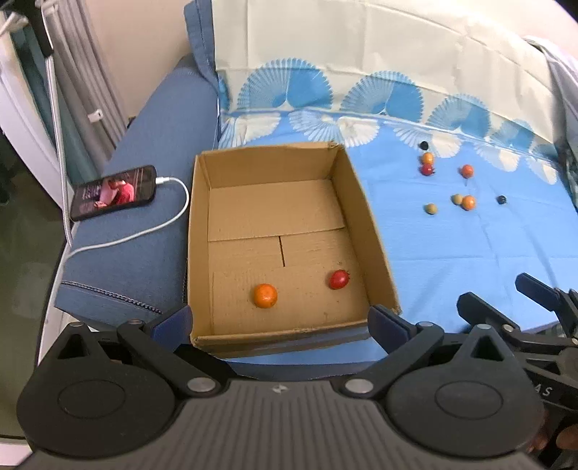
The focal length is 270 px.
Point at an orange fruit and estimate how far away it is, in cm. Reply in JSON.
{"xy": [264, 295], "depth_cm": 40.8}
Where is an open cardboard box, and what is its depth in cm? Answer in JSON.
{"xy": [365, 231], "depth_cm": 42.9}
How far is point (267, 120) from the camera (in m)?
0.717
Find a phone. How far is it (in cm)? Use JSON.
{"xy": [114, 192], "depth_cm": 36.5}
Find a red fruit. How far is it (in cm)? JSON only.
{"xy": [339, 278], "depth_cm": 43.2}
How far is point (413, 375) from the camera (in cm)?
6.0
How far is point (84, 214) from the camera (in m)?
0.342
